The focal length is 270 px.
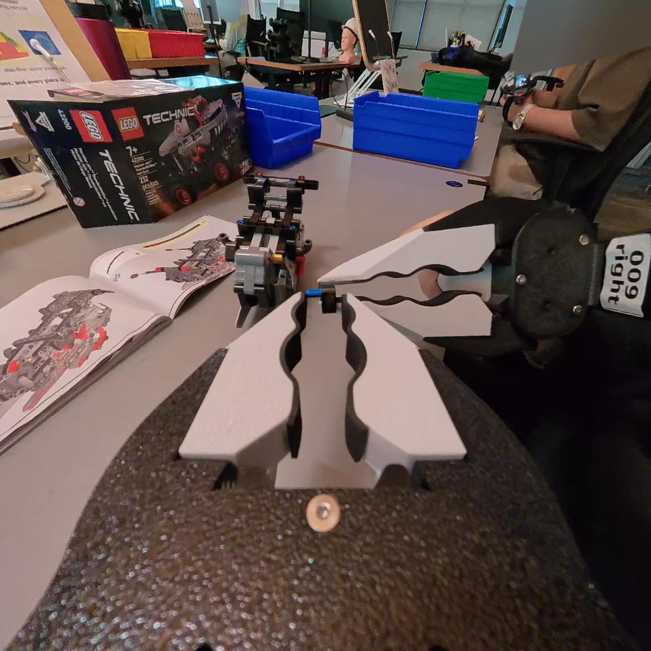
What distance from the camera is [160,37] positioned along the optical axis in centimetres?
155.9

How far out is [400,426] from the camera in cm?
7.0

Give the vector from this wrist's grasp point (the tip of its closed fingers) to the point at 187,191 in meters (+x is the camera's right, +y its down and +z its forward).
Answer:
(-0.220, -0.200, 0.284)

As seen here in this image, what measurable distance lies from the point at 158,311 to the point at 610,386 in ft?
1.26

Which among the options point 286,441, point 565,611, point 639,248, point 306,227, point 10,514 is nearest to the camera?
point 565,611

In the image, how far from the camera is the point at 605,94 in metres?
0.80

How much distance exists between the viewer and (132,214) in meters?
0.39

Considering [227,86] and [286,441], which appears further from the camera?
[227,86]

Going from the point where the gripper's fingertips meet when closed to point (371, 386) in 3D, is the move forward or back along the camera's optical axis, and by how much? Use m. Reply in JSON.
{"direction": "back", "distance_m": 0.071}

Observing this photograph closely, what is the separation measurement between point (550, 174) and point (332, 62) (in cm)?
338.5

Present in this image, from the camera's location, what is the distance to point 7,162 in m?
0.55

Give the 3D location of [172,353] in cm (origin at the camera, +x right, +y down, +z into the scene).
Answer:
(-13.9, 2.5, 24.8)

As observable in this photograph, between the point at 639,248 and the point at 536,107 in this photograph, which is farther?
the point at 536,107

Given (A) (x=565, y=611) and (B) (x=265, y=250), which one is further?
(B) (x=265, y=250)

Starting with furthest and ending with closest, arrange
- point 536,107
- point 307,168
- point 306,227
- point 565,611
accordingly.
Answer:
point 536,107 → point 307,168 → point 306,227 → point 565,611

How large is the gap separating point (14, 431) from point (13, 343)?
0.281 feet

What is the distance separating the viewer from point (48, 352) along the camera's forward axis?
22.8cm

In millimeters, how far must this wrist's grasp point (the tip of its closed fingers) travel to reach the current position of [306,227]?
304

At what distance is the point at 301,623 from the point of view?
38 millimetres

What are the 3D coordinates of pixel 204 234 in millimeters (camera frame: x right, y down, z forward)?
(-173, -130, 390)

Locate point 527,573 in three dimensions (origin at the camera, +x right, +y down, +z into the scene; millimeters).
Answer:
(32, 39, 43)

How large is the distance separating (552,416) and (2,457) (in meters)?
0.40

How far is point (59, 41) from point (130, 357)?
0.45 metres

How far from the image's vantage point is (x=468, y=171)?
64.9cm

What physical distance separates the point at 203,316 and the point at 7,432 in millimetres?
157

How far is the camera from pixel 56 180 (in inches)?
13.28

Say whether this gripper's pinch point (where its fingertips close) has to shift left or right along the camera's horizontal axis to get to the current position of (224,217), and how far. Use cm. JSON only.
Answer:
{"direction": "left", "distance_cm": 15.9}
